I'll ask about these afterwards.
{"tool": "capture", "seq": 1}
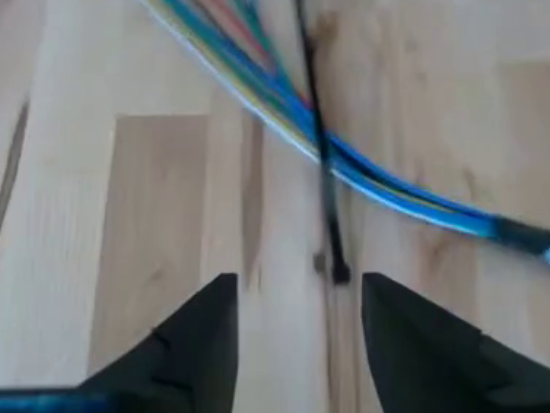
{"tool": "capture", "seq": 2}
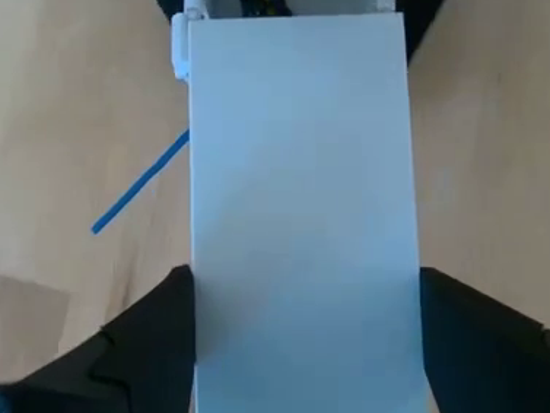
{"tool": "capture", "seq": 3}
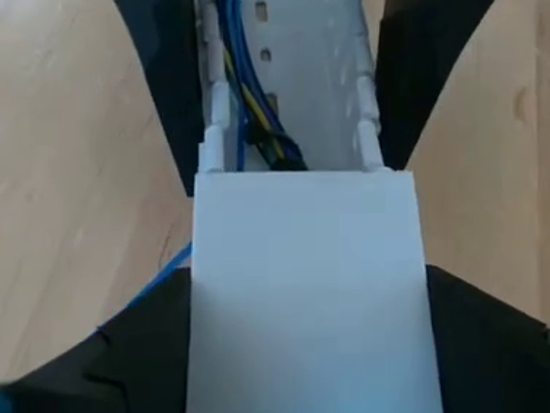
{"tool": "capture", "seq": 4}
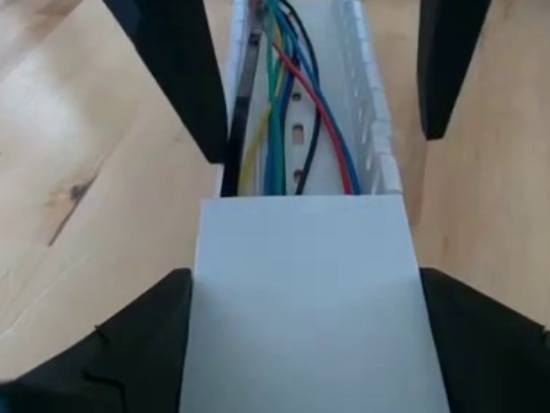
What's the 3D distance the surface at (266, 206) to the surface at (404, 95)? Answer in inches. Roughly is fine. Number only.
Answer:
5
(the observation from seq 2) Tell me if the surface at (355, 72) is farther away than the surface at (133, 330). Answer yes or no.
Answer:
yes
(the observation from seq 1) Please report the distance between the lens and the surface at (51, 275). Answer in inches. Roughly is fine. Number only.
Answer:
8
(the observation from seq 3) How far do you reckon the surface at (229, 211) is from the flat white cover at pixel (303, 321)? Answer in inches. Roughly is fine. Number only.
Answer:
1
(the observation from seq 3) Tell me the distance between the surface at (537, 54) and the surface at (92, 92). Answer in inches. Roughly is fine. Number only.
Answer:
7
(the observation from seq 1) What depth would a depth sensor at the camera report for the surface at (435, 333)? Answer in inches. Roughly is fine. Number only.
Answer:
3
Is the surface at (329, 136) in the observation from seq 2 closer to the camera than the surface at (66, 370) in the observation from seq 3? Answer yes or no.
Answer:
no
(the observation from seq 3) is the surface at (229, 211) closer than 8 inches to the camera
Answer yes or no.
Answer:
yes
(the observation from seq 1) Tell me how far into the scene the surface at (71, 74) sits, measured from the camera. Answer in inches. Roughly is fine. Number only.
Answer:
9
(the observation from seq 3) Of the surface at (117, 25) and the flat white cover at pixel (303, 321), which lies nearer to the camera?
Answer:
flat white cover at pixel (303, 321)
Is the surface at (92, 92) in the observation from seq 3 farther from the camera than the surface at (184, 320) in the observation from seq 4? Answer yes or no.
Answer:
yes
